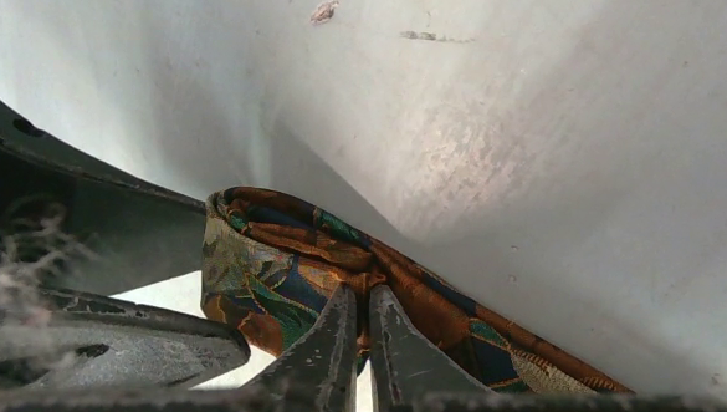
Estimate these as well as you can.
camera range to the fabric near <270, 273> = 153 millimetres
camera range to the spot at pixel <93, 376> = 143 millimetres
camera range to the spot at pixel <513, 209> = 123 millimetres
